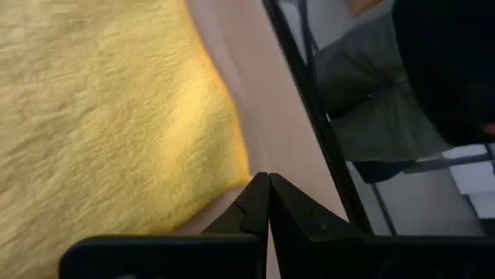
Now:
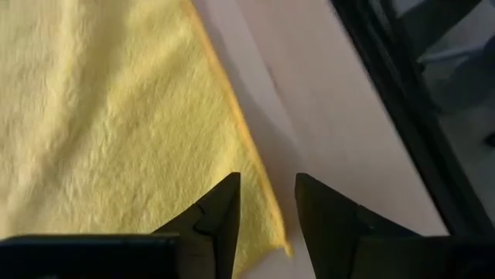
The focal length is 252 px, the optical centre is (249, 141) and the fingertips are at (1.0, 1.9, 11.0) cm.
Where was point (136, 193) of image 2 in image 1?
[67, 101]
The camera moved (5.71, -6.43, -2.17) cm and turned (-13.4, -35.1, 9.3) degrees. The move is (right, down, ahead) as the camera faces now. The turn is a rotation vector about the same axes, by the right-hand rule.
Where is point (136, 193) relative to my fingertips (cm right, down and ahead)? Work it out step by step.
In image 1: (67, 101)
Lens distortion: small
Without the rotation = (67, 101) rotated by (13.4, 35.1, -9.3) degrees = (234, 65)
Parallax in y = 65 - 193 = -128 px
Pixels from centre = 65 - 141 = -76 px
Depth = (focal length * move down - pixels from centre * move ahead) / parallax = (252 * (-6.43) - (-76) * (-2.17)) / (-128) = (-1620.36 - 164.92) / (-128) = -1785.28 / (-128) = 13.9 cm
Right of the camera = (x - centre x) * depth / focal length = (136 - 249) * 13.9 / 252 = -6.2 cm
Down from the camera = (y - centre y) * depth / focal length = (193 - 141) * 13.9 / 252 = 2.9 cm
Offset = (right, down, depth) - fingertips = (-6.2, 2.9, 13.9) - (1.0, 1.9, 11.0) = (-7.2, 1.0, 2.9) cm
Would closing now pinch that exact spot? no
